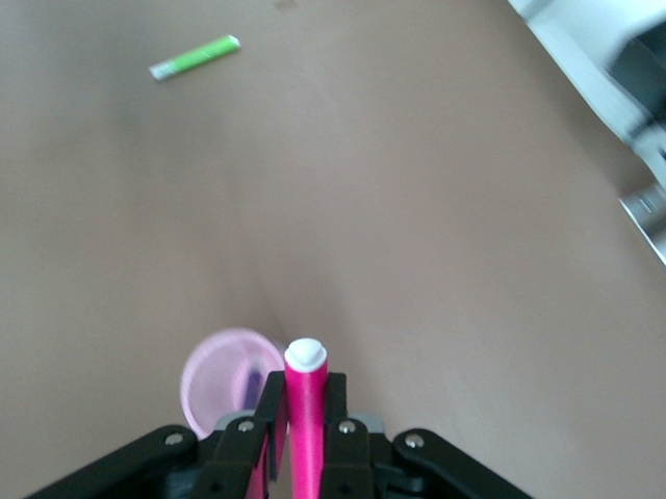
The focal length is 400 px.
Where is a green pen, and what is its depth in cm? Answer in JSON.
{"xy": [196, 58], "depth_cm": 58.4}
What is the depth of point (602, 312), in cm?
39.3
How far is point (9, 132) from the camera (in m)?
0.592
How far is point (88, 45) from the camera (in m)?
0.638
